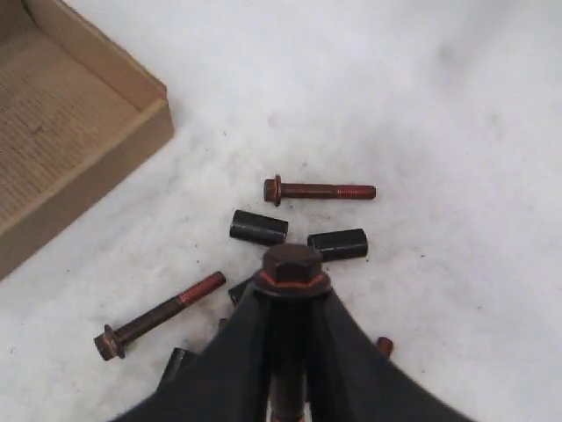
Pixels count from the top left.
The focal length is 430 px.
The short black cylindrical sleeves are roughly 1.8 centimetres across.
Based on the photo, the length of the short black cylindrical sleeves is estimated at 3.6 centimetres.
A string stretched from the rusty-red hexagonal-head metal bolt at [291, 264] to the short black cylindrical sleeves at [257, 228] would measure 17.2 centimetres.
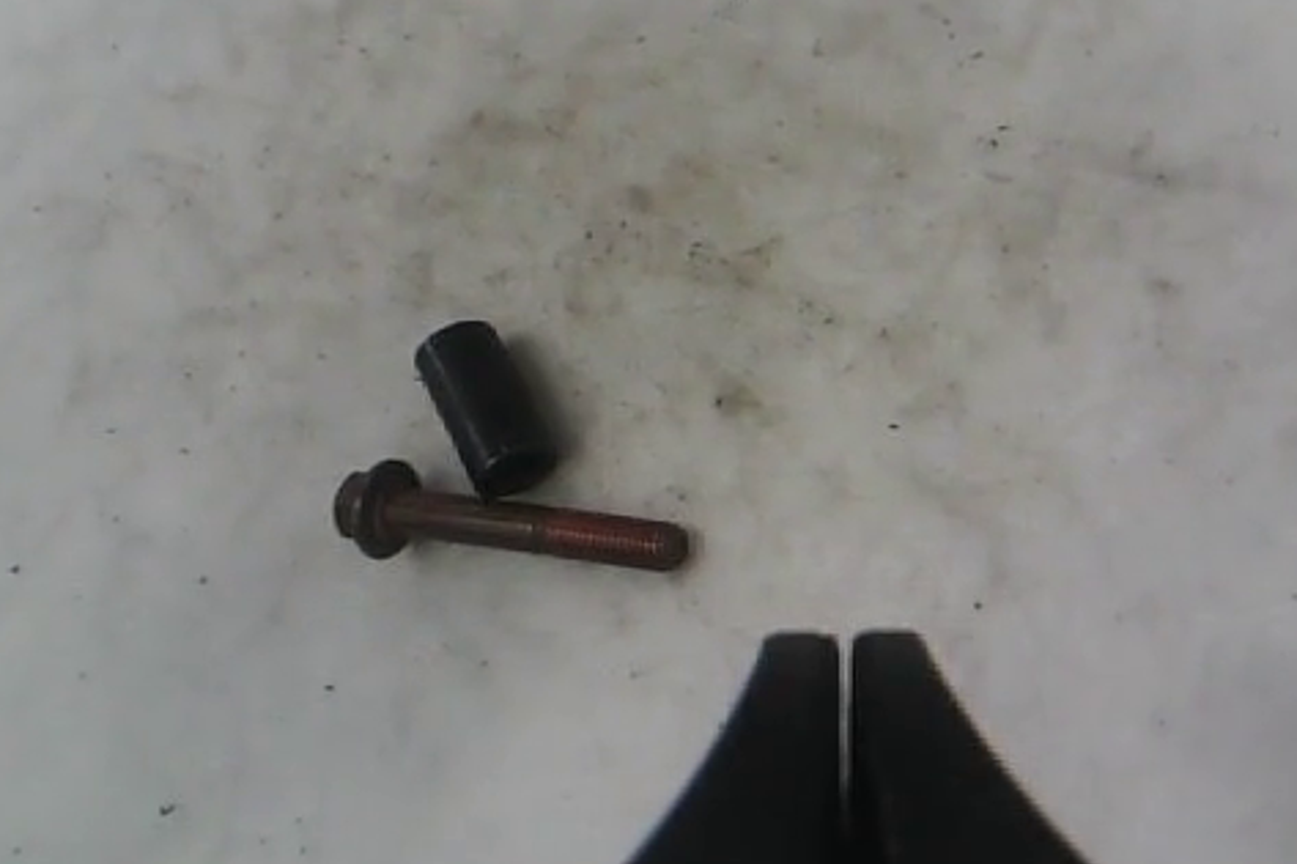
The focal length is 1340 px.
The loose black sleeve is roughly 1.9 centimetres across.
Based on the photo, the length of the loose black sleeve is estimated at 3.8 centimetres.
A string stretched from the loose brown bolt at [508, 528] to the loose black sleeve at [481, 404] would measure 2.6 centimetres.
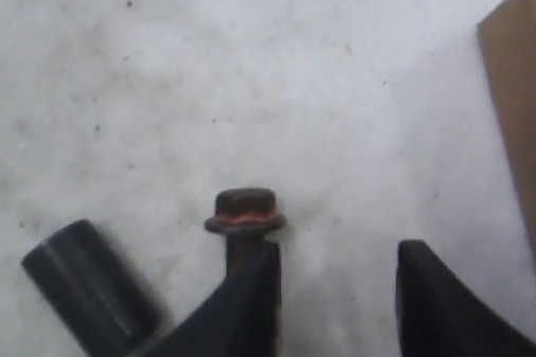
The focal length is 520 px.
Based on the photo, the length of the black sleeve is estimated at 3.4 centimetres.
A string stretched from the rusty bolt at [246, 212] to the black sleeve at [91, 290] would measure 4.1 centimetres.
